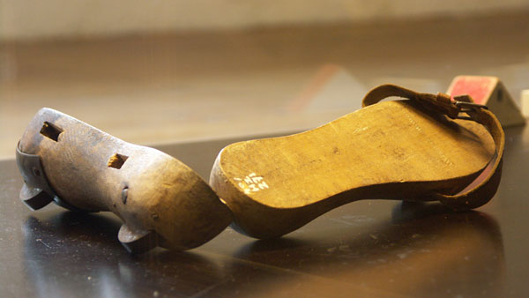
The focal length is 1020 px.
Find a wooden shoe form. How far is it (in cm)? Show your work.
Position in the image: (361, 162)
Edges: (215, 189), (501, 136)
Apparent size = √((501 - 215)² + (189 - 136)²) = 291 px
Physical size ≈ 23.0 cm
Depth = focal length × physical size / apparent size = 1020 × 23.0 / 291 = 80.6 cm
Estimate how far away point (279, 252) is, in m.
0.753
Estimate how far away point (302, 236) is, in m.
0.786
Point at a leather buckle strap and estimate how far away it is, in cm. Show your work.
Position in the image: (454, 112)
Edges: (389, 84), (496, 188)
Apparent size = √((496 - 389)² + (188 - 84)²) = 149 px
Physical size ≈ 12.5 cm
Depth = focal length × physical size / apparent size = 1020 × 12.5 / 149 = 85.6 cm
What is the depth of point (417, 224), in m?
0.813
